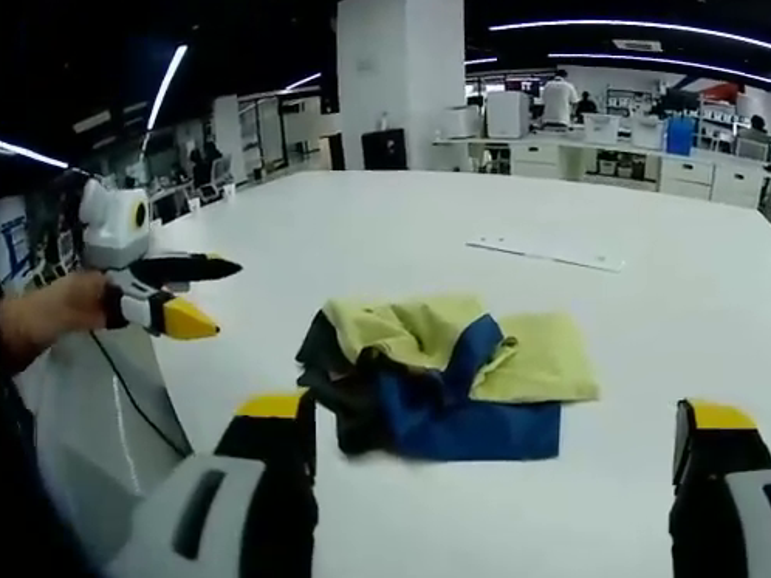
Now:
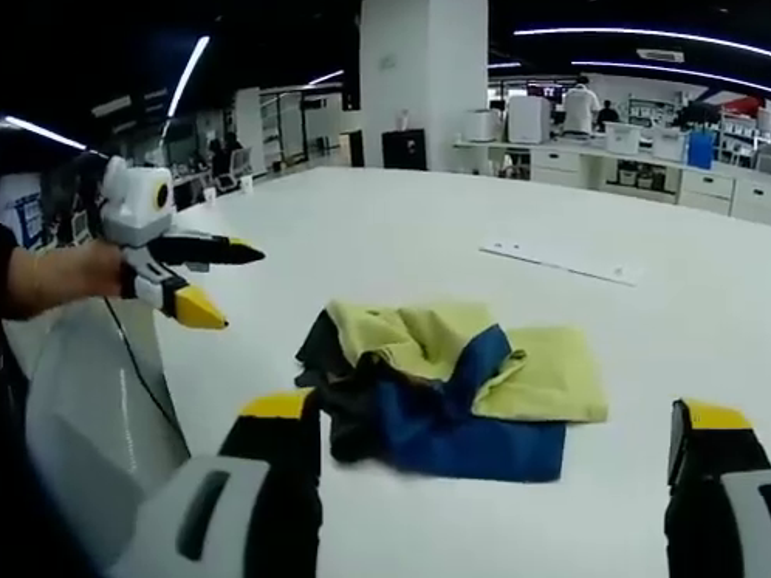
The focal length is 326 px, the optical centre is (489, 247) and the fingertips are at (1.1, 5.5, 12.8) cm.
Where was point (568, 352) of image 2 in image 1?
[558, 337]
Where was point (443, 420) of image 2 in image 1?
[443, 407]
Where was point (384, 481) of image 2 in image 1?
[390, 468]
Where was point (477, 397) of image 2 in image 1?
[474, 383]
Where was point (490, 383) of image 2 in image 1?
[484, 370]
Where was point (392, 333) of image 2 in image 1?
[387, 329]
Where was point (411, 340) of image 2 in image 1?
[406, 333]
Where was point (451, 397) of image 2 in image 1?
[449, 384]
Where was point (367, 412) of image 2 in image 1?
[370, 405]
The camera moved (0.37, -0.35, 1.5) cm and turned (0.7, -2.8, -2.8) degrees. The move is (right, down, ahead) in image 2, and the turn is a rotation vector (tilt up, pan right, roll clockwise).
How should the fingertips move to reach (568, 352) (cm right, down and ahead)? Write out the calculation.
Match in image 1: (558, 337)
Lens distortion: small
Corrected for the turn = (558, 337) rotated by (-0.7, 2.8, 2.8) degrees = (570, 346)
Parallax in y = 346 − 352 = -6 px, too small to triangulate
Estimated depth ≈ 33.7 cm
Right of the camera ≈ 8.7 cm
Down from the camera ≈ 11.5 cm
Offset = (right, down, depth) − fingertips = (8.7, 11.5, 33.7) − (1.1, 5.5, 12.8) = (7.6, 6.0, 20.9) cm
Between the fingers? no
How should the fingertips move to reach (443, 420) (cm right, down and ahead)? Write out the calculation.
Match in image 1: (443, 407)
Lens distortion: too large to triangulate
Estimated depth ≈ 24.6 cm
Right of the camera ≈ -3.9 cm
Down from the camera ≈ 14.7 cm
Offset = (right, down, depth) − fingertips = (-3.9, 14.7, 24.6) − (1.1, 5.5, 12.8) = (-5.0, 9.2, 11.8) cm
Between the fingers? no
